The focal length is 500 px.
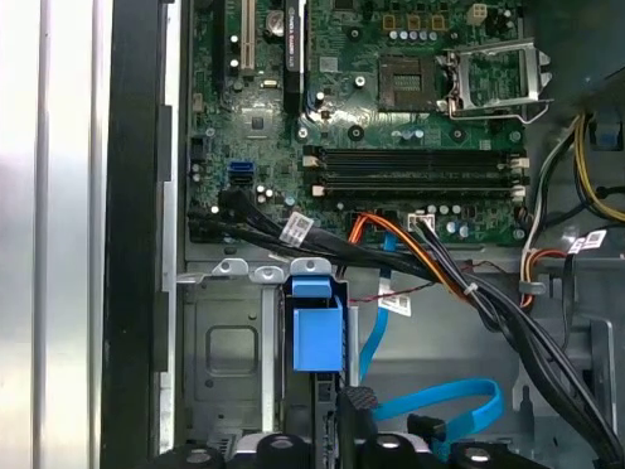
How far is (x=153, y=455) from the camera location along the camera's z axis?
194 mm

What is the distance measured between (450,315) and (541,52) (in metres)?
0.20

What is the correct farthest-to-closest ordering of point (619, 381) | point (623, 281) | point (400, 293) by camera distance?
point (400, 293), point (623, 281), point (619, 381)

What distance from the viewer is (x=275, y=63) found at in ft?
1.18

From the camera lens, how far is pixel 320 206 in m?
0.36

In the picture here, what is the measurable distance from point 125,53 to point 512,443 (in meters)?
0.36

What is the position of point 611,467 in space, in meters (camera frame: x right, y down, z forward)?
(0.141, 0.110, 0.243)

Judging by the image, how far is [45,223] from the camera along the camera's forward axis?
1.186 feet

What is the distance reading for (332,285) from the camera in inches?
8.74

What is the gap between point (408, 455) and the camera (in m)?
0.11

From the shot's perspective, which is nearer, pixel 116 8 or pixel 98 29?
pixel 116 8

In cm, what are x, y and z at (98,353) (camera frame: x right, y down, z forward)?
(-15.6, 8.7, 36.0)

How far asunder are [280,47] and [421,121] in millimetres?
117

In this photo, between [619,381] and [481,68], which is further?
[481,68]

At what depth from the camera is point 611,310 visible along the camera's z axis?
27.9cm

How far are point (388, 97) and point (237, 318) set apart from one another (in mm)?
195

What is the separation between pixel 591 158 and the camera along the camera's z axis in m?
0.39
